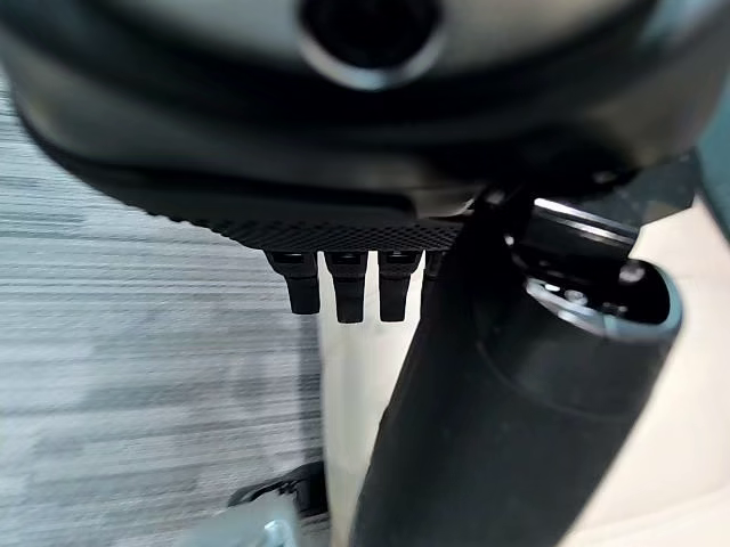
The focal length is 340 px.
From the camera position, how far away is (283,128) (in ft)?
0.17

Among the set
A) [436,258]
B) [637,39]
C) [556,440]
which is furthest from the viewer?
[436,258]

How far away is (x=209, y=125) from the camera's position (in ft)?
0.16

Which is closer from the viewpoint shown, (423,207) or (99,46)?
(99,46)

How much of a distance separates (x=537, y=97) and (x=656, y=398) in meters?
0.32

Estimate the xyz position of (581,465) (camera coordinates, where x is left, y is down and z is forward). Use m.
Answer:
(-0.037, 0.033, 0.064)

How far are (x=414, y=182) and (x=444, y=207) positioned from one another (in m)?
0.01

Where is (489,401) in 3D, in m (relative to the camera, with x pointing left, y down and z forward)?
(-0.020, 0.021, 0.062)

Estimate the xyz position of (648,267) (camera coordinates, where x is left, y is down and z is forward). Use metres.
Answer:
(-0.049, -0.004, 0.064)

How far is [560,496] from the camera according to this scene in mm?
67

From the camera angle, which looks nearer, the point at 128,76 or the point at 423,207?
the point at 128,76

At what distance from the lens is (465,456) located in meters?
0.07

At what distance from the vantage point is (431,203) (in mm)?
68

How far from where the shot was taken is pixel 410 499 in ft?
0.26

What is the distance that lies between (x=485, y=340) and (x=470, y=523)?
0.04 metres

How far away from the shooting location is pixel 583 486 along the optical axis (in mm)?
68

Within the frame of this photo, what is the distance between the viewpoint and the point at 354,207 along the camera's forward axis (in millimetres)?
66

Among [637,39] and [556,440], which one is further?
[556,440]

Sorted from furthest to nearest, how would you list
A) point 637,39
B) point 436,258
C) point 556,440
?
point 436,258
point 556,440
point 637,39

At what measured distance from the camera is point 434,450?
0.236ft

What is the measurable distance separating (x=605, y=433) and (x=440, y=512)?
0.124ft

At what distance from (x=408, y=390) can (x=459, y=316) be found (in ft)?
0.08
